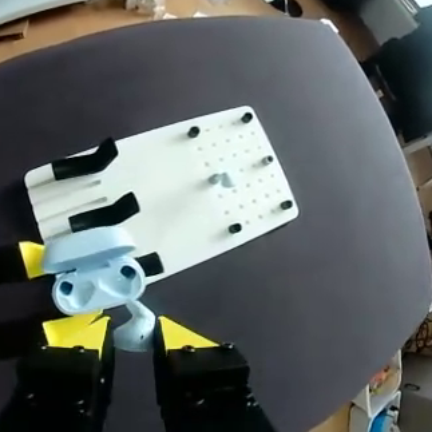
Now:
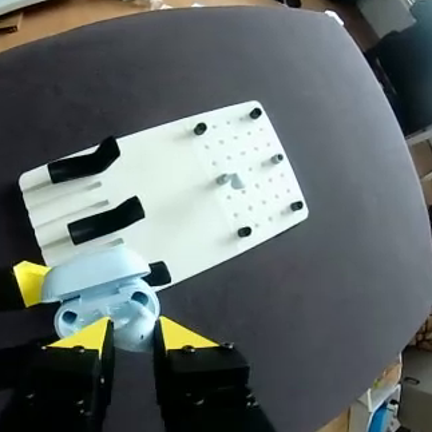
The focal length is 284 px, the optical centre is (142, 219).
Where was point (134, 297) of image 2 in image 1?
[122, 271]
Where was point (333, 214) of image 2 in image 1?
[324, 215]
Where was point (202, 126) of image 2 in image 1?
[195, 129]
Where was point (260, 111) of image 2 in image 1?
[251, 116]
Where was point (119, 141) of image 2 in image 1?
[118, 142]
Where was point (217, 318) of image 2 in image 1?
[209, 312]
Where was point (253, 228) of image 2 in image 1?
[243, 224]
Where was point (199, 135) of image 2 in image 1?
[193, 138]
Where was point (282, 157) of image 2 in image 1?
[273, 158]
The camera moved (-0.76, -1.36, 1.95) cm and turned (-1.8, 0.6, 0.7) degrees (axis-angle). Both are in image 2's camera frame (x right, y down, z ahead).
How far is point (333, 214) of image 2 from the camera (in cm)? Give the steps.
Match in image 1: (324, 215)
Lens distortion: too large to triangulate
Estimated depth ≈ 31.6 cm
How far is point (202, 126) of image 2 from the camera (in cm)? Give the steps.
Match in image 1: (195, 129)
Lens distortion: too large to triangulate
Estimated depth ≈ 28.9 cm
